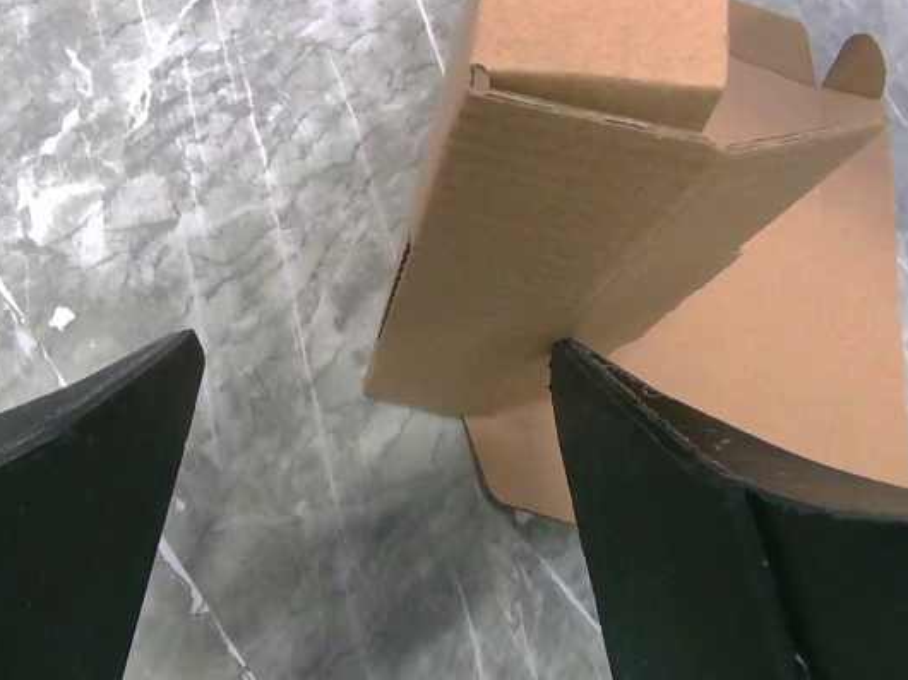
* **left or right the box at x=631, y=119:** right
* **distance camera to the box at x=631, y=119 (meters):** 0.084
